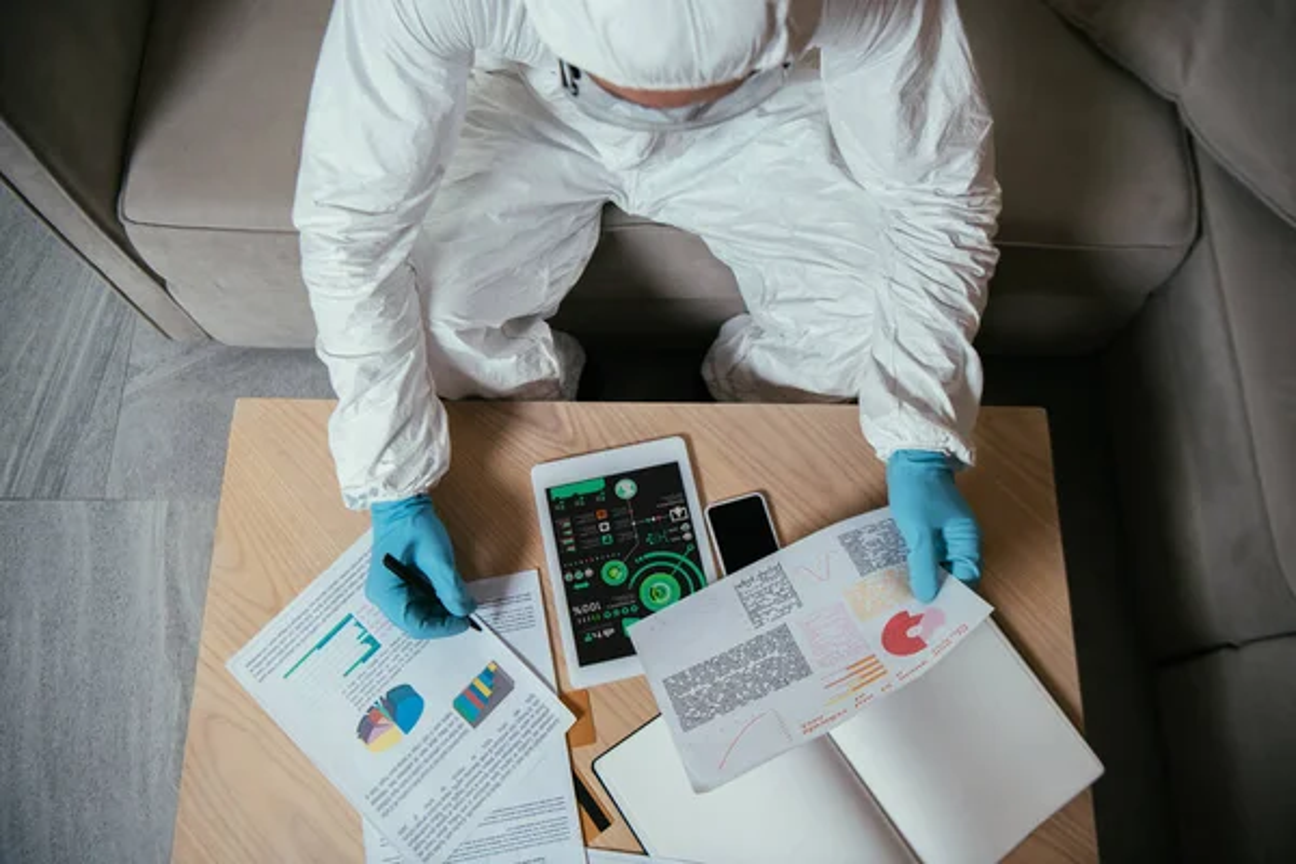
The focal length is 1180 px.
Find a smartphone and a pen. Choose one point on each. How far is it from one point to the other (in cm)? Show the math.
Smartphone: pixel (741, 532), depth ≈ 112.8 cm
Pen: pixel (420, 586), depth ≈ 109.3 cm
Difference in the image plane ≈ 30.5 cm
Depth difference = 112.8 - 109.3 = 3.5 cm
Distance = √(difference in the image plane² + depth difference²) = √(30.5² + 3.5²) = 30.7 cm
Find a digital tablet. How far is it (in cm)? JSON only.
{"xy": [618, 549], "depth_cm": 112.5}
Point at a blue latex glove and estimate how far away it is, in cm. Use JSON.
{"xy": [932, 521], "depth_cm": 109.4}
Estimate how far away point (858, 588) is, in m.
1.088
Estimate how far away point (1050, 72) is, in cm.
134.4
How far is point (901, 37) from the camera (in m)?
1.015
